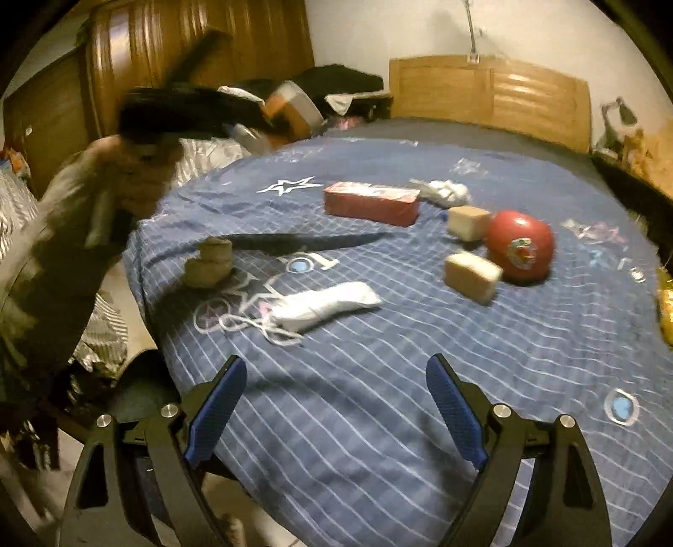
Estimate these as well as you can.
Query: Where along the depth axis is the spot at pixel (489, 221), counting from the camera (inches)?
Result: 9.7 inches
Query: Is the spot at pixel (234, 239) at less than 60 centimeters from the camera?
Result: yes
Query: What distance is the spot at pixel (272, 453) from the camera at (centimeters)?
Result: 12.5 centimeters
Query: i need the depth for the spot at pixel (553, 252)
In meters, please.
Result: 0.183 meters
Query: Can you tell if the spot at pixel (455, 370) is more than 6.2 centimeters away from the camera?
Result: yes
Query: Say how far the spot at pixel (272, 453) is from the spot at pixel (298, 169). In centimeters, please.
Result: 67.6 centimeters
